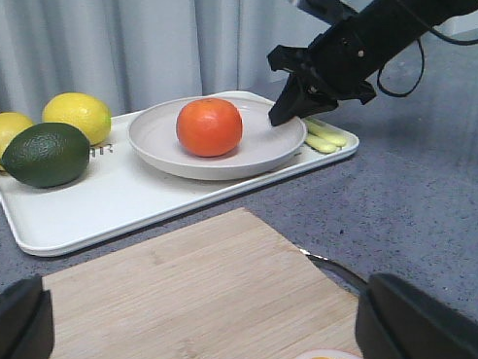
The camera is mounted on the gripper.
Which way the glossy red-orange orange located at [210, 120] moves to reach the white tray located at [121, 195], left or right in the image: left.
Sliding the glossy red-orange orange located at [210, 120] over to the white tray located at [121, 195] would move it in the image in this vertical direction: down.
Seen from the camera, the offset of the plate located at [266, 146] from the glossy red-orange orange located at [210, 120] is 6.6 centimeters right, 1.9 centimeters down and 6.8 centimeters forward.
